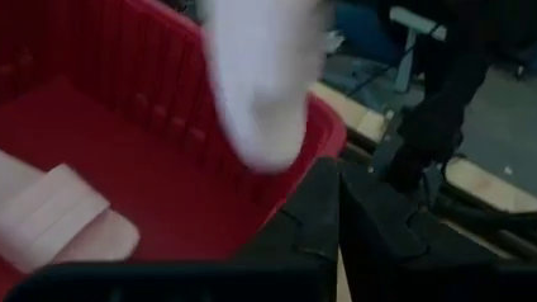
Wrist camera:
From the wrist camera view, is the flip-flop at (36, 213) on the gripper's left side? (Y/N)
Y
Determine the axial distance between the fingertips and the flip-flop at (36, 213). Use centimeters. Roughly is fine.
26 centimeters
